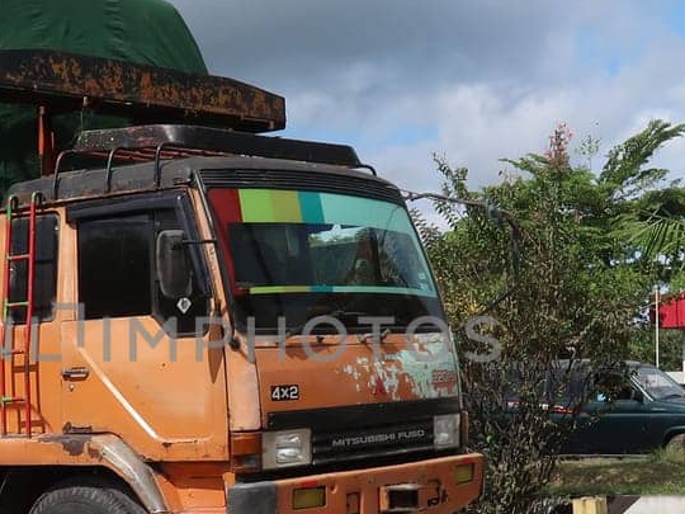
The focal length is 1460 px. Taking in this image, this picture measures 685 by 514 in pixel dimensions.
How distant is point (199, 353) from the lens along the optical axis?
23.8 ft

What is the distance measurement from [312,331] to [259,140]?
1.25 m

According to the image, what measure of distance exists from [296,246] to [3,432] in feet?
6.41

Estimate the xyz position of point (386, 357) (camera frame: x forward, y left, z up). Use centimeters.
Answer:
(793, -23, -54)

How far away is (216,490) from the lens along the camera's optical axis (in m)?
7.23

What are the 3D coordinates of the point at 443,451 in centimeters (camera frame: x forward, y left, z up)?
(837, -57, -111)

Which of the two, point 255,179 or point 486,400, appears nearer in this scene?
point 255,179

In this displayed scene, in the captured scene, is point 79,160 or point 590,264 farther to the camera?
point 590,264

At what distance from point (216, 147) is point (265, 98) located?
1553 mm

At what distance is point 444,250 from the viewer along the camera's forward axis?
1163cm

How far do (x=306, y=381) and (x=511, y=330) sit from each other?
12.6 feet

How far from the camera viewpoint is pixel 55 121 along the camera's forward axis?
860 centimetres

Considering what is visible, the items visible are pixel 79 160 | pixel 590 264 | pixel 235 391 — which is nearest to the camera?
pixel 235 391

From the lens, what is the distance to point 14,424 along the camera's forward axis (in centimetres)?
793

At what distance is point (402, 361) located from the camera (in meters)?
8.05

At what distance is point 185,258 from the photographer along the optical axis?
24.0 feet

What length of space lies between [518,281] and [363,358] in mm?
3412

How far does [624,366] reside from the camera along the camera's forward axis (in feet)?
39.0

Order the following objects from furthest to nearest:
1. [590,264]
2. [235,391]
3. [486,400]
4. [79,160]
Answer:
[590,264] → [486,400] → [79,160] → [235,391]

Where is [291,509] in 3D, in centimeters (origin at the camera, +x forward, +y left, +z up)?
(718, 25, -125)

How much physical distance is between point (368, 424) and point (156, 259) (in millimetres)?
1448

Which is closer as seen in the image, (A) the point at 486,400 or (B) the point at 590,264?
(A) the point at 486,400

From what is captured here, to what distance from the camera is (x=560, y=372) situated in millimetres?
11142
